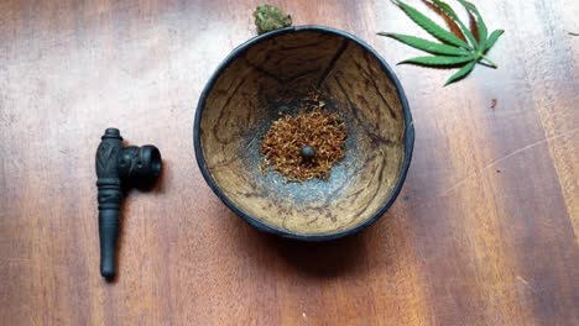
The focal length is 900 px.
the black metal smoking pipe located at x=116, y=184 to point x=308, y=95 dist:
129 millimeters
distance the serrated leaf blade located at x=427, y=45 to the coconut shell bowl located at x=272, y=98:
100 millimeters
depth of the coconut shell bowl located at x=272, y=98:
553 millimeters
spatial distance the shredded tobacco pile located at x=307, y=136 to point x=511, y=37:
142 millimeters
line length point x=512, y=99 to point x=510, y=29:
45 millimeters
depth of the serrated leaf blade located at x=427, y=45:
553 millimeters
